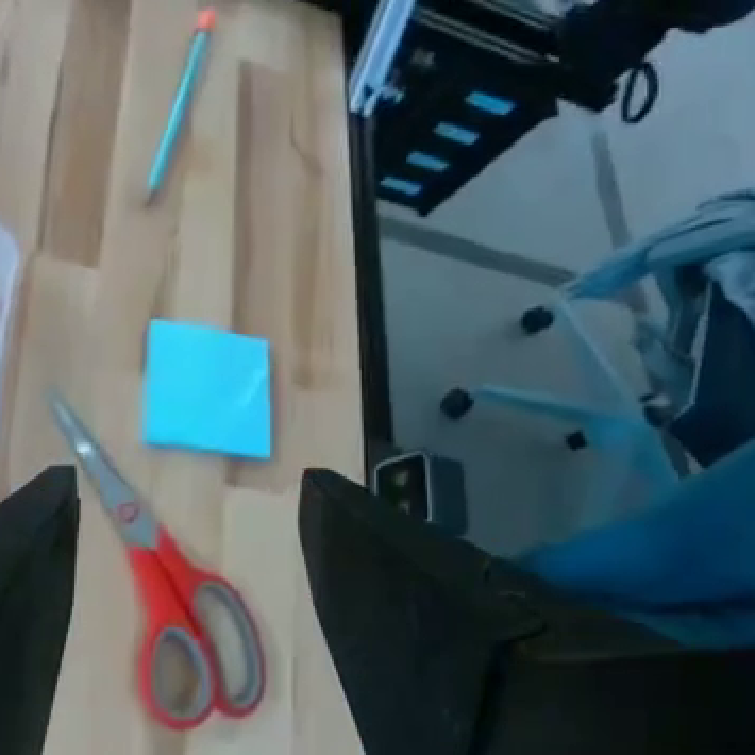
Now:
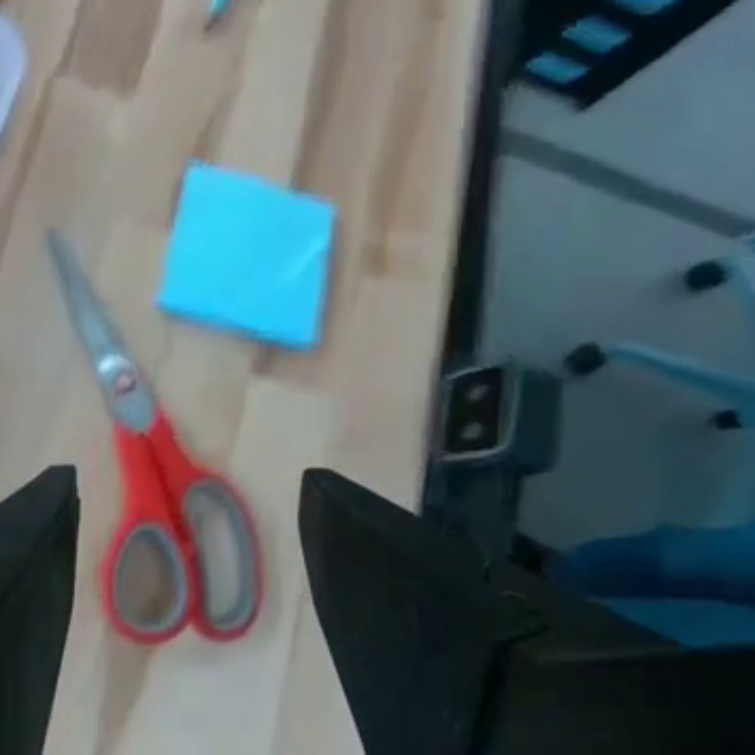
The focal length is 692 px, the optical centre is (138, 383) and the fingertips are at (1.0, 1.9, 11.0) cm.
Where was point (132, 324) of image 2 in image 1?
[126, 459]
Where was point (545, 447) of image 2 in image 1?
[462, 516]
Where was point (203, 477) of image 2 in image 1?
[205, 579]
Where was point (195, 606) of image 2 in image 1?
[216, 692]
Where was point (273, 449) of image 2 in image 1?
[253, 548]
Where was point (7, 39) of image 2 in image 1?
out of view
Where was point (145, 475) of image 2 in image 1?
[159, 585]
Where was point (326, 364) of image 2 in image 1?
[280, 468]
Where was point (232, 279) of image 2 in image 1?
[200, 412]
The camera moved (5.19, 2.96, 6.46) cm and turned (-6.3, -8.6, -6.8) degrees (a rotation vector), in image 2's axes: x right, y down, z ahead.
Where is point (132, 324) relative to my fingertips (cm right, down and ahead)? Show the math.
In image 1: (126, 459)
Lens distortion: small
With the camera's turn undone = (126, 459) rotated by (6.3, 8.6, 6.8) degrees = (226, 387)
Shift in x = 226 - 132 = 94 px
Pixels from centre = 226 - 138 = 88 px
Depth = (focal length * move right - pixels from centre * move ahead) / shift = (692 * 5.19 - 88 * 6.46) / 94 = (3591.48 - 568.48) / 94 = 3023 / 94 = 32.2 cm
Right of the camera = (x - centre x) * depth / focal length = (132 - 138) * 32.2 / 692 = -0.3 cm
Down from the camera = (y - centre y) * depth / focal length = (324 - 383) * 32.2 / 692 = -2.7 cm
From the fingertips = (right, down, depth) - fingertips = (-0.3, -2.7, 32.2) - (1.0, 1.9, 11.0) = (-1.3, -4.6, 21.2) cm
Between the fingers? no
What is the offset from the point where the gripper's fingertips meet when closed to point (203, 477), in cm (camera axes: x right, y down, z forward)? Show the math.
In image 1: (205, 579)
Lens distortion: small
With the camera's turn undone = (205, 579) rotated by (6.3, 8.6, 6.8) degrees = (289, 515)
Shift in x = 289 - 203 = 86 px
Pixels from centre = 289 - 138 = 151 px
Depth = (focal length * move right - pixels from centre * move ahead) / shift = (692 * 5.19 - 151 * 6.46) / 86 = (3591.48 - 975.46) / 86 = 2616.02 / 86 = 30.4 cm
Right of the camera = (x - centre x) * depth / focal length = (203 - 138) * 30.4 / 692 = 2.9 cm
Down from the camera = (y - centre y) * depth / focal length = (477 - 383) * 30.4 / 692 = 4.1 cm
From the fingertips = (right, down, depth) - fingertips = (2.9, 4.1, 30.4) - (1.0, 1.9, 11.0) = (1.9, 2.2, 19.4) cm
Between the fingers? no
